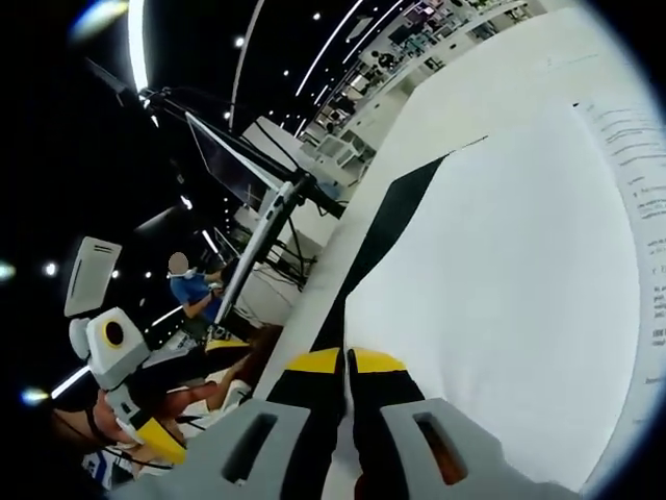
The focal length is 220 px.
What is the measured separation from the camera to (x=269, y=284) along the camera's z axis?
1474 mm

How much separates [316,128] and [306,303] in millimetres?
5325

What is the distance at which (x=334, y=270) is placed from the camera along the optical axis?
337 millimetres

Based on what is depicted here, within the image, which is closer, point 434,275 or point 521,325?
point 521,325

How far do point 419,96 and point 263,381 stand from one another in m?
0.88

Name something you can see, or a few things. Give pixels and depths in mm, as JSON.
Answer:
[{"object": "page", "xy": [498, 272], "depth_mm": 107}]

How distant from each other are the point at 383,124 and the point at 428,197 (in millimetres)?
2403

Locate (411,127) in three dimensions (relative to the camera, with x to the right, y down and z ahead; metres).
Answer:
(0.161, -0.294, 0.428)

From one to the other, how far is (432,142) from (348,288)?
0.854 feet

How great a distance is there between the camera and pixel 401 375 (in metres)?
0.08

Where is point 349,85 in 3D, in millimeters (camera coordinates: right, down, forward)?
(175, -3941, 4011)

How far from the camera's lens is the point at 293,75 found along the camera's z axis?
3.63 m

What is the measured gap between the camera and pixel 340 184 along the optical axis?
12.239 ft

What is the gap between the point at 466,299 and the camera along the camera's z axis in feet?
0.39

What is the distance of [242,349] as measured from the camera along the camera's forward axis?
0.18 metres

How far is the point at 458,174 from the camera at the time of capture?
0.20 m

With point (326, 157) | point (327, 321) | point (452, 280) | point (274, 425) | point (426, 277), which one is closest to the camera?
point (274, 425)

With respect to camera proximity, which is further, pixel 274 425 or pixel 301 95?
pixel 301 95
